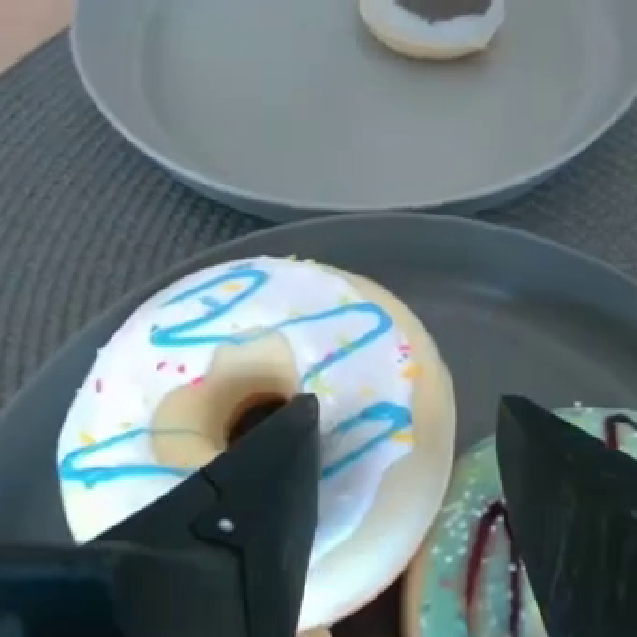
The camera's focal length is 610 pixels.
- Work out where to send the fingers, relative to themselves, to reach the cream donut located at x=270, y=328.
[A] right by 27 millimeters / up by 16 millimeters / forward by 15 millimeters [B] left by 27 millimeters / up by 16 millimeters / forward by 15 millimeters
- [B] left by 27 millimeters / up by 16 millimeters / forward by 15 millimeters
